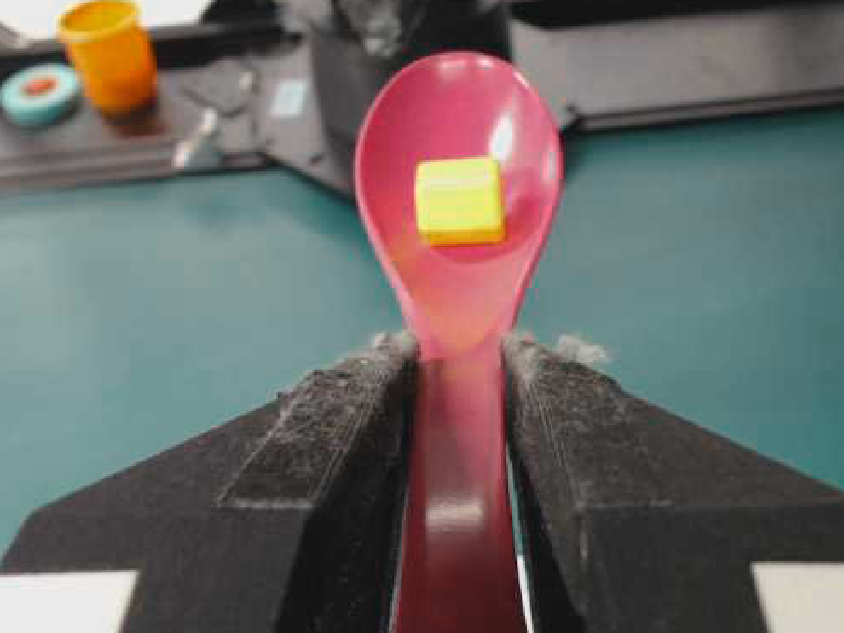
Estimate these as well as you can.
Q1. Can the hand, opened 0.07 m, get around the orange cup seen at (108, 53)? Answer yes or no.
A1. yes

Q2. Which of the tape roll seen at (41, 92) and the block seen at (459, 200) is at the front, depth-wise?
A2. the block

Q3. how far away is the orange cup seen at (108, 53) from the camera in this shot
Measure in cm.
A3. roughly 75.4 cm

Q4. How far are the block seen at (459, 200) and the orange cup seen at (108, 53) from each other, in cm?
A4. roughly 64.3 cm

